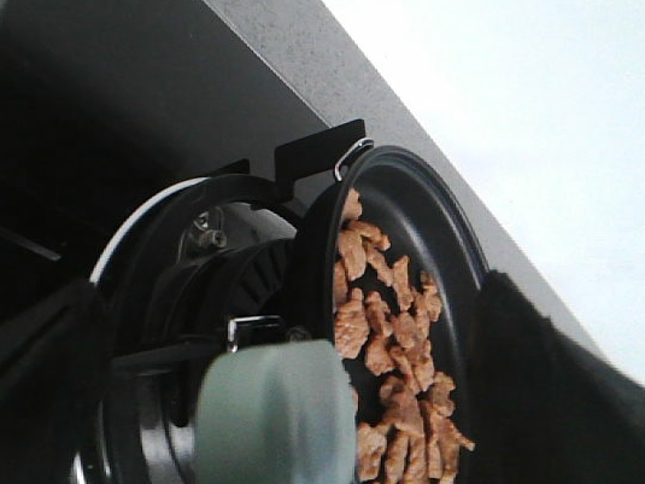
Taking depth into account, the surface at <355, 127> and the surface at <432, 22> are 0.19 m apart.
The surface at <118, 138> and the surface at <212, 458> are 0.17 m apart.
Of the surface at <432, 22> and the surface at <355, 127>, the shallower in depth is the surface at <355, 127>.
distance from the surface at <567, 228> to the surface at <29, 162> is roughly 0.58 m
Comparing how far the surface at <212, 458> and the surface at <118, 138> are from the camera, the nearer is the surface at <212, 458>.
